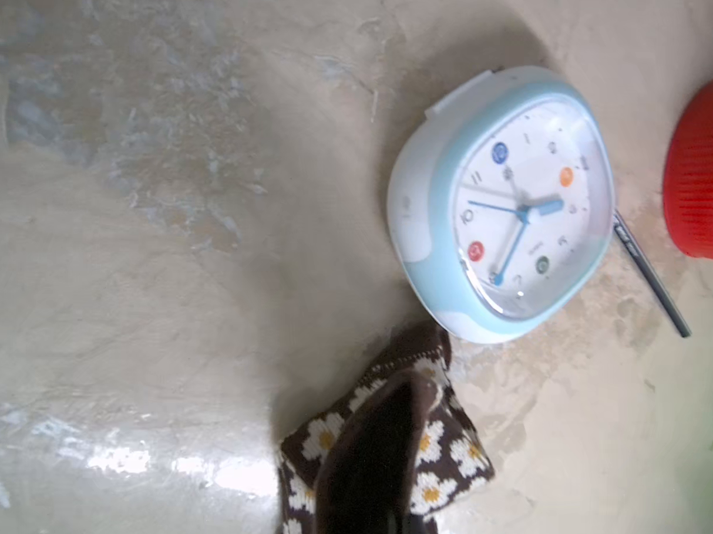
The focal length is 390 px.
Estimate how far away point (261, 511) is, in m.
0.173
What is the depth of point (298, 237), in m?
0.153
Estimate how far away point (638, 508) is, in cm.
29.7
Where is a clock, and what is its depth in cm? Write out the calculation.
Position in the image: (502, 179)
Edges: (446, 95), (559, 308)
Size in pixels = √((559 - 446)² + (308 - 95)²) = 241 px
Real size ≈ 9.2 cm
Distance = focal length · real size / size in pixels = 390 · 9.2 / 241 = 14.9 cm
